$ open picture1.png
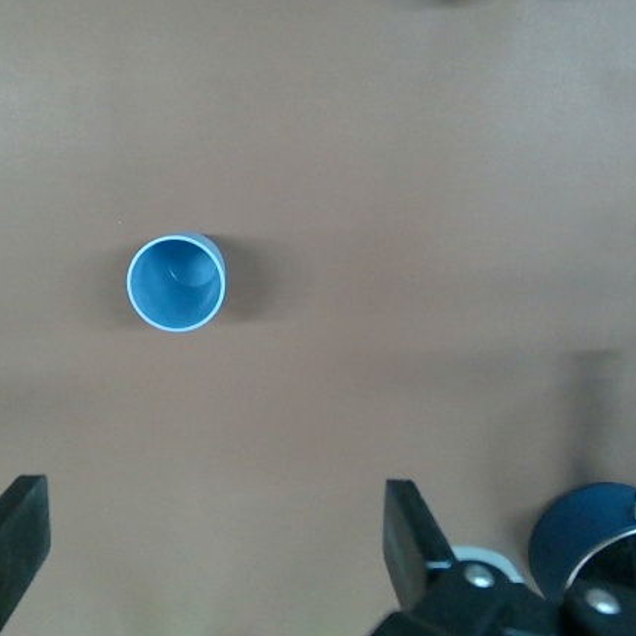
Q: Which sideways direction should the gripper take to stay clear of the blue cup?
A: Right.
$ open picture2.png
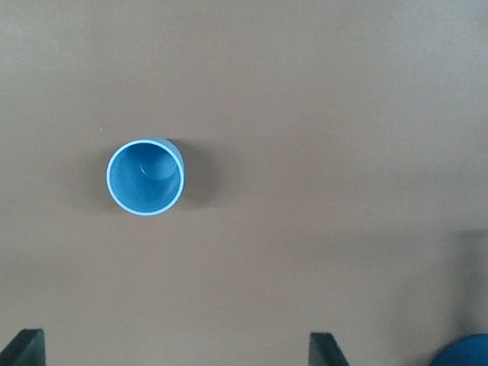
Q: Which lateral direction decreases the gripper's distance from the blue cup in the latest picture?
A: Left.
